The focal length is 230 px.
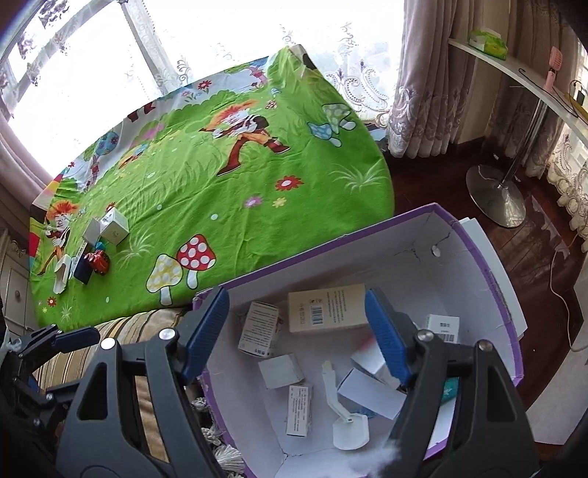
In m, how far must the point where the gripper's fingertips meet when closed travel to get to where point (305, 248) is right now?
0.110

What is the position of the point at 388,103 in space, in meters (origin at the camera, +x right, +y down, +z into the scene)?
(0.433, -0.595, 0.898)

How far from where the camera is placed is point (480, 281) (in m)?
0.187

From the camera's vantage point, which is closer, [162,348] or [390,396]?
[162,348]

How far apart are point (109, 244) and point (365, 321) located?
436mm

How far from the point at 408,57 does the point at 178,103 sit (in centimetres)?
80.8

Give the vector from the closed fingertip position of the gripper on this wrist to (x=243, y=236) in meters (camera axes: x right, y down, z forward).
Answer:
(-0.064, -0.027, 0.131)

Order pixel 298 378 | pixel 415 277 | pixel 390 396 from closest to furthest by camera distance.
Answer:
pixel 390 396, pixel 298 378, pixel 415 277

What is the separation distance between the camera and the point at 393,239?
0.864 feet

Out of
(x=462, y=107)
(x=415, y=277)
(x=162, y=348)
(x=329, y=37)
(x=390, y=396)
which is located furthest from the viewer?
(x=462, y=107)

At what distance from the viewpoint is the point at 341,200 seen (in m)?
0.259

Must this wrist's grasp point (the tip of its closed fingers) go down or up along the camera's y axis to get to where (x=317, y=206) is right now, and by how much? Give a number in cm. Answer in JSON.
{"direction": "up", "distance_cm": 6.2}

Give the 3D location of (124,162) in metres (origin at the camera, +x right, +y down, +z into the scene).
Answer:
(-0.485, -0.184, 0.475)

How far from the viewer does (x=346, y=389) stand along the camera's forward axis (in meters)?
0.207

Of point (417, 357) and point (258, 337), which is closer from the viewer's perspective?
point (417, 357)

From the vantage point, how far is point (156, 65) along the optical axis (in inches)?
18.86

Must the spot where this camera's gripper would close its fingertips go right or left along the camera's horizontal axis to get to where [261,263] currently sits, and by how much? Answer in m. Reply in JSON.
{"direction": "left", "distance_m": 0.040}

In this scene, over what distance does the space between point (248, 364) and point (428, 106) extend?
101.3 centimetres

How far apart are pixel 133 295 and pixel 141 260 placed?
0.055 metres

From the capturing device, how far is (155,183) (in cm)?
36.4

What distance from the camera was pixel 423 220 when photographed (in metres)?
0.247

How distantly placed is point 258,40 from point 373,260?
0.710 meters

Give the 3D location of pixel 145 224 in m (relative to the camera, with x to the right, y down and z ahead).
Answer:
(-0.250, -0.006, 0.310)

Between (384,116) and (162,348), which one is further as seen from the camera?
(384,116)

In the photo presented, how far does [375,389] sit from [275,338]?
5.55 inches

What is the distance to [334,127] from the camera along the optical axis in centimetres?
30.9

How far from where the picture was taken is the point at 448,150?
102.4cm
